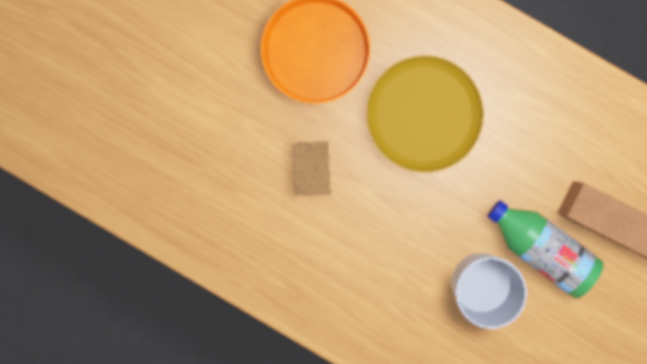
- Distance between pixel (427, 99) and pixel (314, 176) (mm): 190
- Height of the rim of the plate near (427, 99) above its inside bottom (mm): 13
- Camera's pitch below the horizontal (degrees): 87
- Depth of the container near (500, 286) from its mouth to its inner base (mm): 74
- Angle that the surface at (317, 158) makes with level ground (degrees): 0
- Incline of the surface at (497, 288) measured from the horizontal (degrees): 1
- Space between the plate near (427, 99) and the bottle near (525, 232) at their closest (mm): 72
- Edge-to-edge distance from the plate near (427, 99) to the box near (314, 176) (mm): 57
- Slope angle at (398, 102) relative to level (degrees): 0
